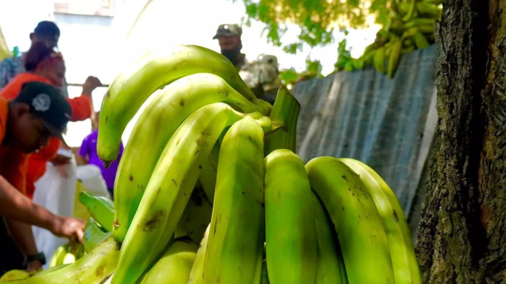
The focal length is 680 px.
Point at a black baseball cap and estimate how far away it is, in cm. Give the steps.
Location: (46, 105)
Edge pixels: (24, 83), (66, 125)
Span in the image = √((66 − 24)² + (125 − 83)²) = 59 px
True span ≈ 23.2 cm
Depth = focal length × true span / span in the image = 680 × 23.2 / 59 = 267.4 cm
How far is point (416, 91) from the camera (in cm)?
364.1
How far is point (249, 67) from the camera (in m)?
4.436
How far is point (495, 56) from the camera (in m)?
1.297
